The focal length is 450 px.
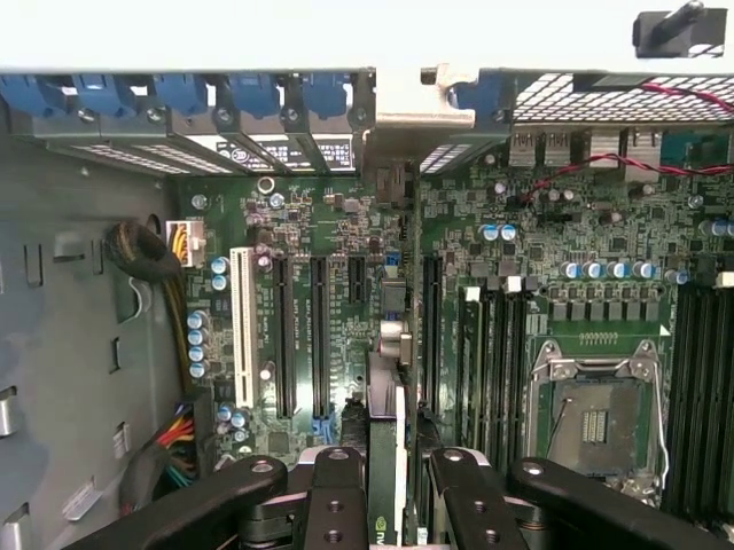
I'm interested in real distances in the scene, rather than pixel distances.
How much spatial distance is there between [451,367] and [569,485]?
15.8 cm

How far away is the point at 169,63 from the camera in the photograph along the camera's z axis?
9.2cm

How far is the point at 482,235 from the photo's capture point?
0.792 ft

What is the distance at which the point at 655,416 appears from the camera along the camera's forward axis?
0.844 feet

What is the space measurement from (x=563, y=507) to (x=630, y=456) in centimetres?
21.1

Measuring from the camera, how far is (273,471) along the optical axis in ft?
0.320

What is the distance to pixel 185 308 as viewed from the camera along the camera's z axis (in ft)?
0.807

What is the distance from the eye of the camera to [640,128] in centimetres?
20.8

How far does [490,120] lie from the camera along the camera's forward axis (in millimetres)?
132

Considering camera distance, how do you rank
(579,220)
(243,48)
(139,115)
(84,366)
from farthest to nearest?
(579,220), (84,366), (139,115), (243,48)

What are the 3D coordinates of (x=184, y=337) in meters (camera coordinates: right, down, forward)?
(-0.100, 0.031, 0.247)

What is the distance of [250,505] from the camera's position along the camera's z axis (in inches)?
3.59

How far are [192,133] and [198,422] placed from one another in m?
0.158

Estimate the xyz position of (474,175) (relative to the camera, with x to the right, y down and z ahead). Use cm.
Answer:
(5.8, -5.6, 24.2)

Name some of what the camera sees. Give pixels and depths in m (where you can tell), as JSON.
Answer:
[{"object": "gpu", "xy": [388, 402]}, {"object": "motherboard", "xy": [575, 246], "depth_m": 0.247}]

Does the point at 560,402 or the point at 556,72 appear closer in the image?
the point at 556,72

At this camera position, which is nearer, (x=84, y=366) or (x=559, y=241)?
(x=84, y=366)

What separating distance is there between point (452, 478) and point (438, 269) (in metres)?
0.152
